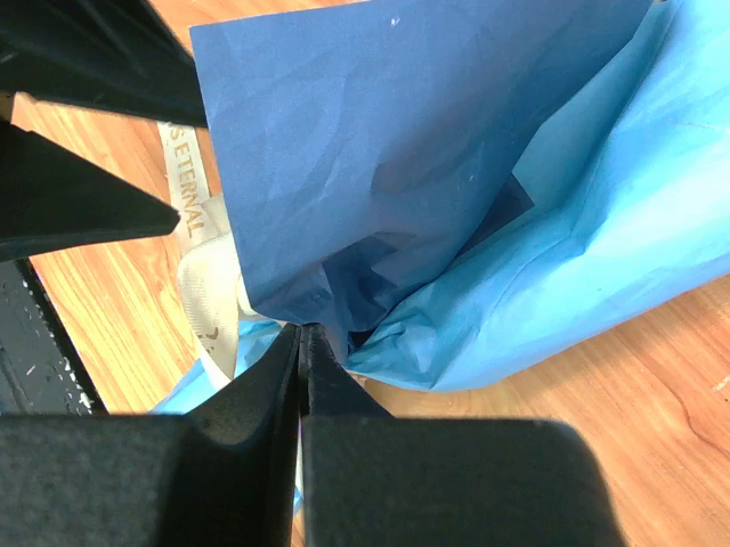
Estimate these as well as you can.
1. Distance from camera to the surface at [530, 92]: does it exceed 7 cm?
yes
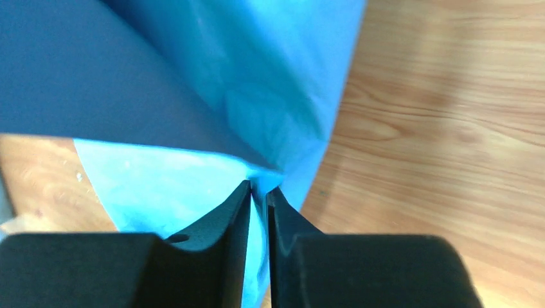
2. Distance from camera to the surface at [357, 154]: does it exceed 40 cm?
no
